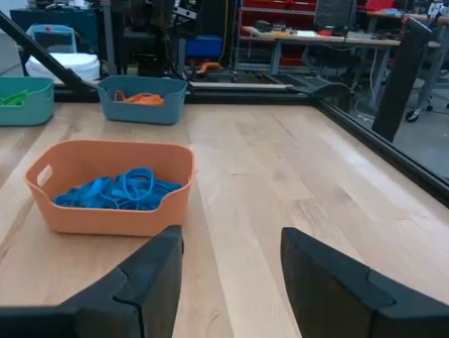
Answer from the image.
<question>Robot, how far are your fingertips from the orange basket at (78, 160) in cm? Round it.</question>
<answer>30 cm</answer>
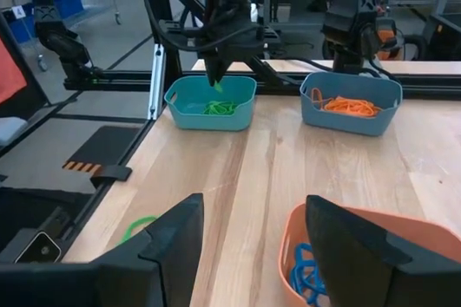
<question>Robot, how far are your fingertips from the orange basket at (422, 232) in cm? Round it.</question>
<answer>24 cm</answer>
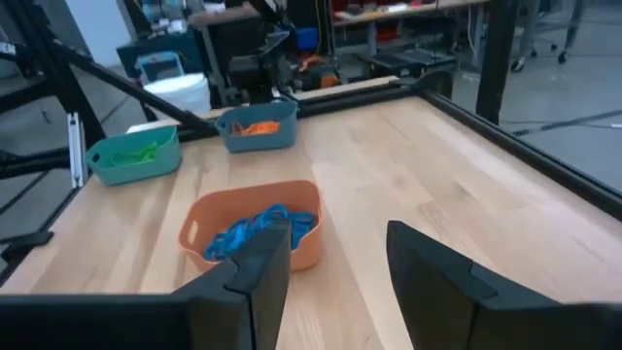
<question>Robot, how far are your fingertips from the orange basket at (227, 205) in cm? Round it.</question>
<answer>31 cm</answer>
